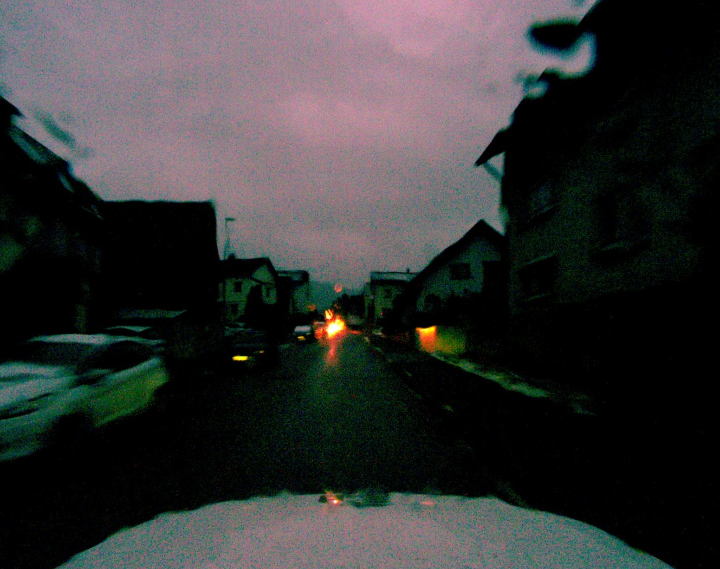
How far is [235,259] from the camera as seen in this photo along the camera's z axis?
53.3 m

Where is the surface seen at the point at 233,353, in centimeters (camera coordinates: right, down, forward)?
(-445, 239, 1559)

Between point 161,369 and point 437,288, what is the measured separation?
105ft

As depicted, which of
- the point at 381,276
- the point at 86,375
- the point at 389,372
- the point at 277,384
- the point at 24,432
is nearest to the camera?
the point at 24,432

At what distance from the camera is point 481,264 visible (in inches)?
1578

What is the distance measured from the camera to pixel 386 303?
2711 inches

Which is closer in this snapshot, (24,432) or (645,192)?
(24,432)

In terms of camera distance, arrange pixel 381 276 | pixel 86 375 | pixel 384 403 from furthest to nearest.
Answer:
pixel 381 276
pixel 384 403
pixel 86 375

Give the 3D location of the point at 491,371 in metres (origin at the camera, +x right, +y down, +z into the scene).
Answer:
(3.49, 2.28, 11.85)

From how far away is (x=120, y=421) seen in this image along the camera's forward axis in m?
6.21

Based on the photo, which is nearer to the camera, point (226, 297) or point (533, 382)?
point (533, 382)

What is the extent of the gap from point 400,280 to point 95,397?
211 feet

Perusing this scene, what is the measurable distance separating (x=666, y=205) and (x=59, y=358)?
10.2m

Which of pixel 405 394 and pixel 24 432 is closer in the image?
pixel 24 432

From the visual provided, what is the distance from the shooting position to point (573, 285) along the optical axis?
11.6 meters

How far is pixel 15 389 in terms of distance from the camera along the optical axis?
4.70 m

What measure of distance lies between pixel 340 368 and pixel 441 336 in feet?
21.7

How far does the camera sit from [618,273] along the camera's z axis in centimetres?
986

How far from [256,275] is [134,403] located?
4494 centimetres

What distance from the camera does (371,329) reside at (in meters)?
69.6

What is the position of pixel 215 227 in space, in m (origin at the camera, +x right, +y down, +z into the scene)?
(-8.08, -3.13, 25.29)

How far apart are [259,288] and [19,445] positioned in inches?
1538

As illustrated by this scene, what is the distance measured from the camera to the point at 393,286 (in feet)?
227
